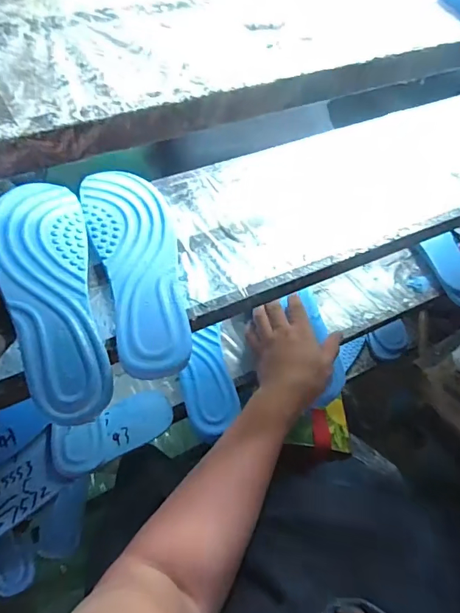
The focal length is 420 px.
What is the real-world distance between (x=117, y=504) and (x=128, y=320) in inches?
16.93

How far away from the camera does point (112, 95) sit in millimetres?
218

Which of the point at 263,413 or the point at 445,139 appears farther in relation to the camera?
the point at 445,139

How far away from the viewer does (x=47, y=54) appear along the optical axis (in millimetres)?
235

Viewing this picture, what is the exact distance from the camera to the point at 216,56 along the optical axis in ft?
0.795

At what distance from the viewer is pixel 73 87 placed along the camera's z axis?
220mm

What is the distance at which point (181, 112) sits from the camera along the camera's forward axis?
0.223m

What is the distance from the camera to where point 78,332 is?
367 mm

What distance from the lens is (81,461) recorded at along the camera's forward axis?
48.6 centimetres

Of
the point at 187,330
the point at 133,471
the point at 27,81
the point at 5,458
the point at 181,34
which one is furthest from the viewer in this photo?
the point at 133,471

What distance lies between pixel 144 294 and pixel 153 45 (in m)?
0.206

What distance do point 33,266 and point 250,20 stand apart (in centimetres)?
26.8

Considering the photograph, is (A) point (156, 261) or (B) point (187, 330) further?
(A) point (156, 261)

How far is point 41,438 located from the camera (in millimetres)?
493

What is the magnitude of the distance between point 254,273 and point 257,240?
0.046 m

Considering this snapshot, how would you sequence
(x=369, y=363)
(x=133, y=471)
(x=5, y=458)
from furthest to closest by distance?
(x=133, y=471)
(x=369, y=363)
(x=5, y=458)

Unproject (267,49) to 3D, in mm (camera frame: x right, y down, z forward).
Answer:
(23, -154, 254)

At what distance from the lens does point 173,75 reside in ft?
0.756

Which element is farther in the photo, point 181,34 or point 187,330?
point 187,330

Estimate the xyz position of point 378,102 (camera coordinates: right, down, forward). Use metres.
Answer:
(0.282, -0.387, 0.790)

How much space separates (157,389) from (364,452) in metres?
0.355

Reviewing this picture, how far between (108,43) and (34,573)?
0.667 meters

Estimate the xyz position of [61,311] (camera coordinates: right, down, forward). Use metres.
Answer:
(-0.144, 0.005, 0.373)
